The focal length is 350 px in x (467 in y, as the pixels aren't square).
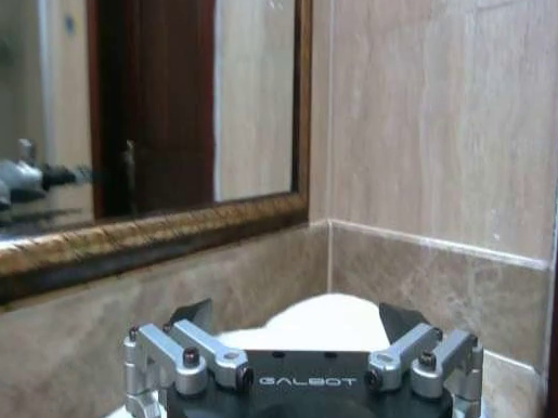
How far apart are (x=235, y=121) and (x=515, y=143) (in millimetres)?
600

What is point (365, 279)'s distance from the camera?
0.69 metres

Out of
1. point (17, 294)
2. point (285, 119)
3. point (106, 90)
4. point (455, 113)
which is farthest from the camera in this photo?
point (106, 90)

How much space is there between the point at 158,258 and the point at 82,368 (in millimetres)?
118

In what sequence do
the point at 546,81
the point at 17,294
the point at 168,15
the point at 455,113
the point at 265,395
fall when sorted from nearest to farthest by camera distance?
the point at 265,395
the point at 17,294
the point at 546,81
the point at 455,113
the point at 168,15

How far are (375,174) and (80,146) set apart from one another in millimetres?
1207

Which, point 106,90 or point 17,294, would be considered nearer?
point 17,294

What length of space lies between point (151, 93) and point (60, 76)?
0.55m

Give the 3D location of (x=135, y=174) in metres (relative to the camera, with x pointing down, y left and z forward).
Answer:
(-0.100, 0.549, 1.364)

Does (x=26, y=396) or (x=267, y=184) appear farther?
(x=267, y=184)

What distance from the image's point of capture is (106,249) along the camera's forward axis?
0.38 metres

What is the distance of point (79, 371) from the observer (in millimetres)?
379

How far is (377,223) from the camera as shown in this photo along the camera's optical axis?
68.1cm

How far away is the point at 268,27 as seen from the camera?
0.83 meters

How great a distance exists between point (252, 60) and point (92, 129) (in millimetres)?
795

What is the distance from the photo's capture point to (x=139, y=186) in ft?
4.44

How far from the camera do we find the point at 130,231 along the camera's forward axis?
40.3 cm

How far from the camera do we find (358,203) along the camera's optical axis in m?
0.71

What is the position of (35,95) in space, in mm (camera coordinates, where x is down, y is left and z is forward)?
(-377, 1080, 1556)

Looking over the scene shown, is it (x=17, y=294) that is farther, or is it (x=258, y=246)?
(x=258, y=246)

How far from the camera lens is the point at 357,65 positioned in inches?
27.31

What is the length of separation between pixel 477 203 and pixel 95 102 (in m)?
1.28

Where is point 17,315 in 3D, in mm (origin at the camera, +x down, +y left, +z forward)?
(75, 246, 336)
